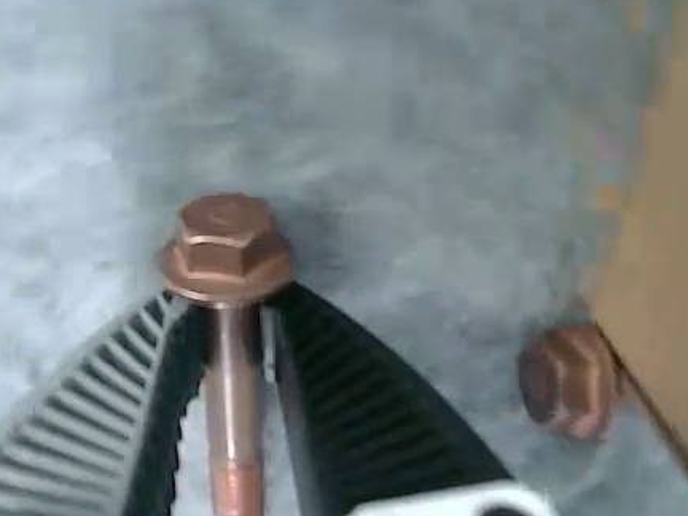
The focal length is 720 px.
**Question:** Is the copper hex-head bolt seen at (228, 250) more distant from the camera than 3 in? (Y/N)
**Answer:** Y

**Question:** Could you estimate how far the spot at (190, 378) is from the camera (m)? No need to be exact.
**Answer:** 0.11 m

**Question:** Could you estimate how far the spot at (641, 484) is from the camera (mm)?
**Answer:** 138 mm

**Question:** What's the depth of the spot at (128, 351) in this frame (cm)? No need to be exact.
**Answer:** 10 cm

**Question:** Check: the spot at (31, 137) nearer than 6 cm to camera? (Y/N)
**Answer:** N

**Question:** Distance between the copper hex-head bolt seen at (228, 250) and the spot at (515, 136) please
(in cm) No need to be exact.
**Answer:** 5 cm

